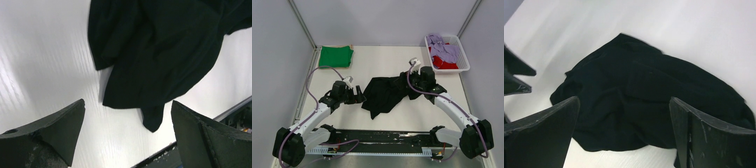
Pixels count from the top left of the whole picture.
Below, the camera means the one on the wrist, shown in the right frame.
The gap from the gripper tips to the black cloth at (646, 98) is around 11 centimetres.
